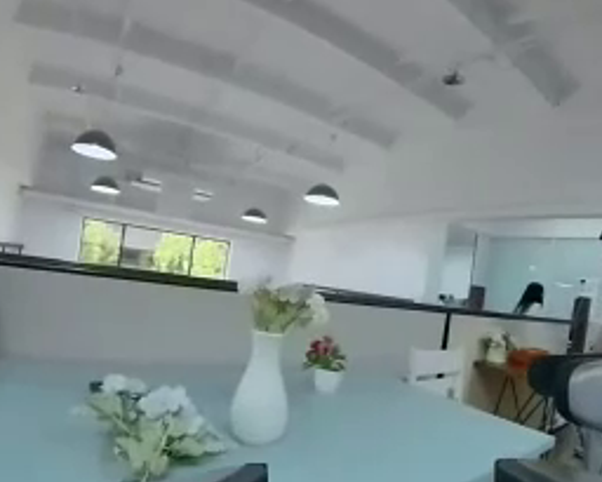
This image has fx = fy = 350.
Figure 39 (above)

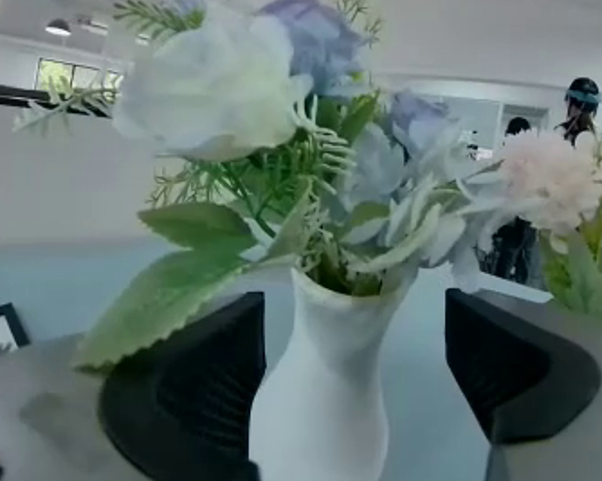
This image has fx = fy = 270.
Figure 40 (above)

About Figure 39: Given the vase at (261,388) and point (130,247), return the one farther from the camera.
point (130,247)
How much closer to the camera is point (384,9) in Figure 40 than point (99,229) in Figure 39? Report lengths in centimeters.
314 centimetres
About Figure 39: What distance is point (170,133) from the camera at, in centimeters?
646 centimetres
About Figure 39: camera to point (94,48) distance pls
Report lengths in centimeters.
424 centimetres
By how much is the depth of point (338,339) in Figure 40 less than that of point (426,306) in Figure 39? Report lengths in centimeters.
143 centimetres
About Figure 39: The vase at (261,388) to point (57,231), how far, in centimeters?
680 centimetres
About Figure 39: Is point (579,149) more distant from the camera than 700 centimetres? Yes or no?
no
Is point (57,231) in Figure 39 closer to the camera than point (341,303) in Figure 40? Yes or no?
no
